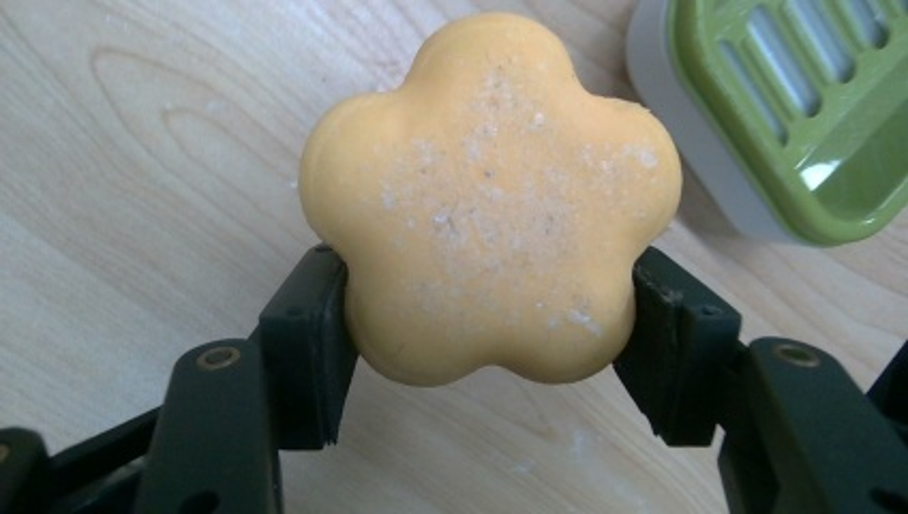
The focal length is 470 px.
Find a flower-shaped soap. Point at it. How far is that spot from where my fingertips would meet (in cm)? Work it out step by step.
Where the fingertips would meet: pixel (489, 292), depth ≈ 11.2 cm
Flower-shaped soap: pixel (489, 178), depth ≈ 7.4 cm
Forward = object depth − fingertip depth = 7.4 − 11.2 = -3.8 cm
Right of the fingertips ≈ -0.3 cm
Down from the fingertips ≈ -2.1 cm
Distance = √(forward² + right² + down²) = √((-3.8)² + (-0.3)² + (-2.1)²) = 4.4 cm
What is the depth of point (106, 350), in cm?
12.9
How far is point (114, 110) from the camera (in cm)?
12.4
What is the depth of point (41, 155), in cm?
12.2
